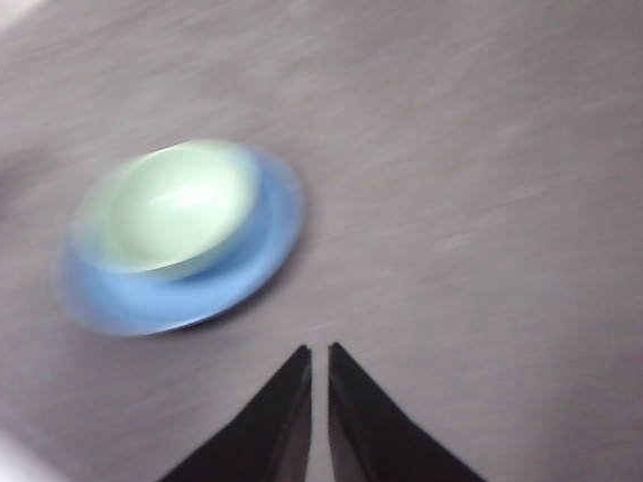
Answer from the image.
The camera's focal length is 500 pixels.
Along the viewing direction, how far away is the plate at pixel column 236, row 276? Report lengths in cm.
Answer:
Approximately 44.1 cm
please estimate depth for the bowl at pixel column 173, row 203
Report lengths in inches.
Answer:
Approximately 19.1 in
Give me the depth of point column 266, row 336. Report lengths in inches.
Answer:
Approximately 16.1 in
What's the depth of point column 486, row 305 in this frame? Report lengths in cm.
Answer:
Approximately 40.0 cm
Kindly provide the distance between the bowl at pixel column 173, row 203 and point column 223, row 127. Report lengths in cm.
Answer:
Approximately 12.7 cm
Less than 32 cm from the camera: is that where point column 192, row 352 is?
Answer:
No
